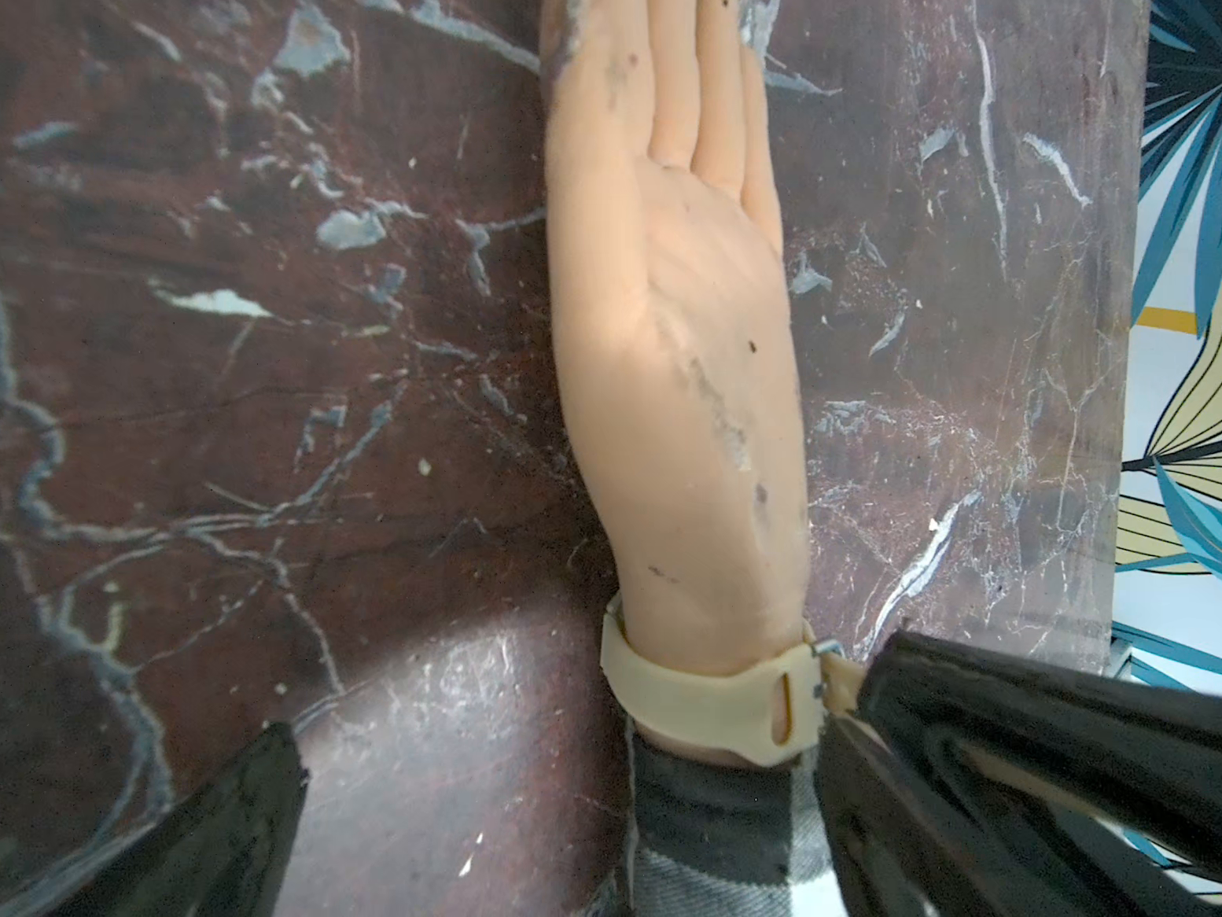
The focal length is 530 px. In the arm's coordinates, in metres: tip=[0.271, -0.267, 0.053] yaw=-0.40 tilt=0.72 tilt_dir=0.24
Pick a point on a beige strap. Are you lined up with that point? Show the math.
Beige strap: at (703, 712)
Where the gripper would land if lowered vertically: (465, 661)
Gap right in the picture ≈ 0.034 m
Gap up in the picture ≈ -0.003 m
Picture right, in the arm's axes = (cos(yaw), sin(yaw)) = (cos(-0.40), sin(-0.40)) = (0.921, -0.389)
Picture up, in the arm's axes = (-sin(yaw), cos(yaw)) = (0.389, 0.921)
Move = gap right × picture right + gap up × picture up = 0.034 × (0.921, -0.389) + (-0.003) × (0.389, 0.921) = (0.030, -0.016) m
Goal = tip + move = (0.271, -0.267) + (0.030, -0.016) = (0.301, -0.283) m
Distance to move = √(0.030² + (-0.016)²) = 0.034 m
Lined up (within 0.02 m)? 0.034 ≥ 0.02, so no
